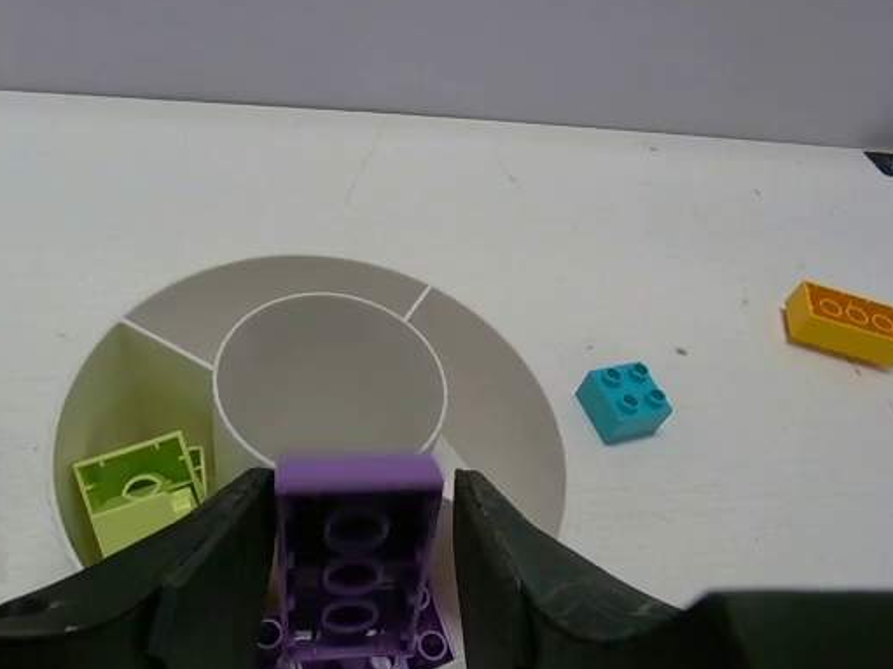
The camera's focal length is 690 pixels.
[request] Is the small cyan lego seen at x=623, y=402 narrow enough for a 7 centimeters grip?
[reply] Yes
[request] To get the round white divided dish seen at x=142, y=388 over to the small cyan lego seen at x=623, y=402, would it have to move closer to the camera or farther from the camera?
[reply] farther
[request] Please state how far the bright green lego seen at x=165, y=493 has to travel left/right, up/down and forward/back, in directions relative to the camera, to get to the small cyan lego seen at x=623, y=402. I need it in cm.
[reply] right: 16.8 / up: 2.4 / forward: 14.7
